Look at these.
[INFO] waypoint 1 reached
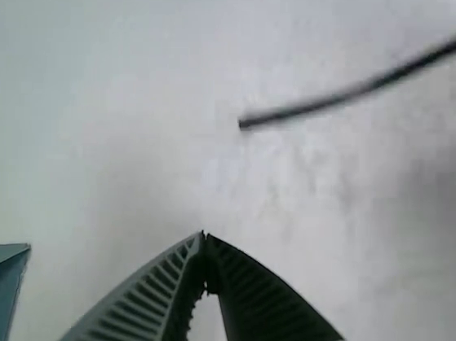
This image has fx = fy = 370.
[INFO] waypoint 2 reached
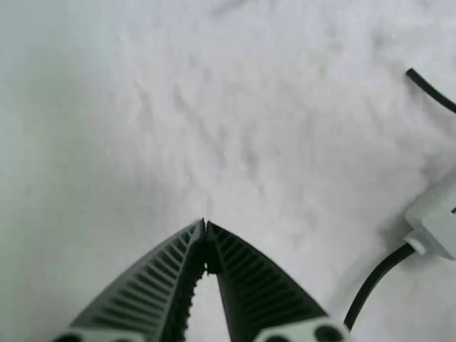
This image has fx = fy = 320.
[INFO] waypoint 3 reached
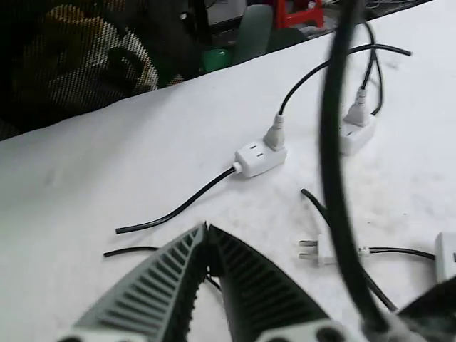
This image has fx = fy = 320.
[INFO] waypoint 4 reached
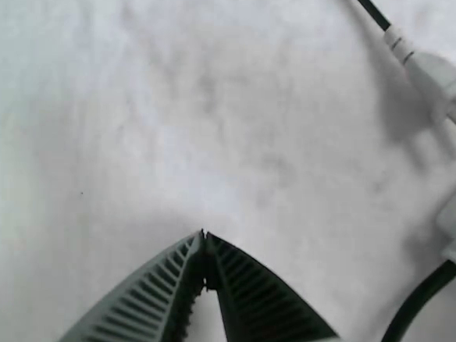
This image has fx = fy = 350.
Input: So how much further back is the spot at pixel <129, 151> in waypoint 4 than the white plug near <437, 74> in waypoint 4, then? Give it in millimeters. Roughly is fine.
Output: 31 mm
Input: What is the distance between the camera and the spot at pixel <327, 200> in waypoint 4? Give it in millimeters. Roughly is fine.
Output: 136 mm
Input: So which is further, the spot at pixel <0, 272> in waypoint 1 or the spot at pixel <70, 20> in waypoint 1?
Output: The spot at pixel <70, 20> in waypoint 1
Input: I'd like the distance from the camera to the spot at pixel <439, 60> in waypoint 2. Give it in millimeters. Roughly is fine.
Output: 171 mm
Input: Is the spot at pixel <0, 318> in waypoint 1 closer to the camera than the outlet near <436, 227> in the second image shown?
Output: Nope
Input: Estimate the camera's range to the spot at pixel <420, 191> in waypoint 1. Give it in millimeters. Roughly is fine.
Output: 178 mm
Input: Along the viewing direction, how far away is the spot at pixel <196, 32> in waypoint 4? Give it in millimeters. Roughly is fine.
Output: 159 mm
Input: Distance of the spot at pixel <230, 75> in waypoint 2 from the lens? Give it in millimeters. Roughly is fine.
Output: 191 mm
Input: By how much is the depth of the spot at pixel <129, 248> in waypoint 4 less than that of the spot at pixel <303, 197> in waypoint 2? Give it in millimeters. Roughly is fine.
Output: 35 mm
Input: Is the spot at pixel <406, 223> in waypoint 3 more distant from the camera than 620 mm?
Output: Nope
